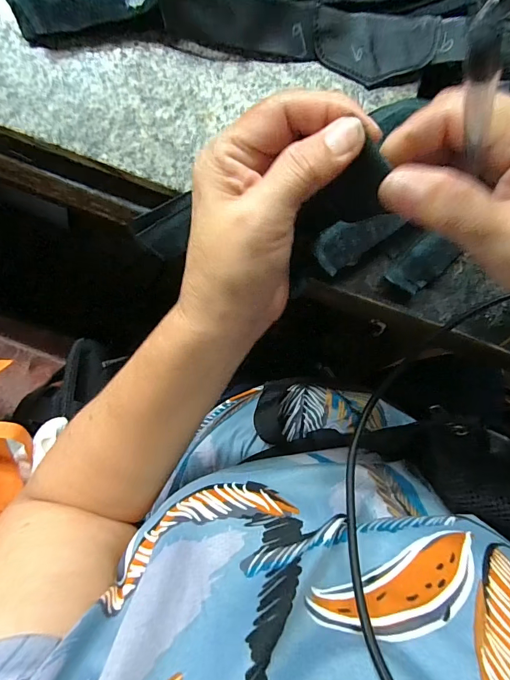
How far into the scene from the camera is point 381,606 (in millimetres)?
195

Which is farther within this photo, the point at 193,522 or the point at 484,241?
the point at 193,522

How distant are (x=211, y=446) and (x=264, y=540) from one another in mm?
155

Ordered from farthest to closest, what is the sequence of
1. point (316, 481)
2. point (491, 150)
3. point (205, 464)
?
point (205, 464) > point (316, 481) > point (491, 150)

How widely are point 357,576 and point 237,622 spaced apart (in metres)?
0.06

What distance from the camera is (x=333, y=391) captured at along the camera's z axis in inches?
15.67

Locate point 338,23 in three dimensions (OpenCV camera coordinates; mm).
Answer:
(59, -224, 268)

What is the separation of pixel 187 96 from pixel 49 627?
322mm

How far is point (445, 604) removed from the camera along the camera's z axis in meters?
0.19

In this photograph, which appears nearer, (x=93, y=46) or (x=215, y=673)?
(x=215, y=673)

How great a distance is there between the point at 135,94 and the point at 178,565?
29.9 cm

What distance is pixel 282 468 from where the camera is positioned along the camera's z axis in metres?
0.27

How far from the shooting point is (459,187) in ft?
0.47

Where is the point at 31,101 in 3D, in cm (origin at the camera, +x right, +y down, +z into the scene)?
(-15.3, -16.4, 26.8)

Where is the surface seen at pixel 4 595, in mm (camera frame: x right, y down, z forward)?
(-119, 122, 185)

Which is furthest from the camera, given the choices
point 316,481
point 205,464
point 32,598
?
point 205,464

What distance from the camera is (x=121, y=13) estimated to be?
0.849 ft

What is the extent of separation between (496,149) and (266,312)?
0.12m

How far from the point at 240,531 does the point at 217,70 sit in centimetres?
30.7

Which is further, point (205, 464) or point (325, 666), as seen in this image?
point (205, 464)

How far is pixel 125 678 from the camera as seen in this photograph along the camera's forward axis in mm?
141

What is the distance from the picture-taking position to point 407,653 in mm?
174

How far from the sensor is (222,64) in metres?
0.27
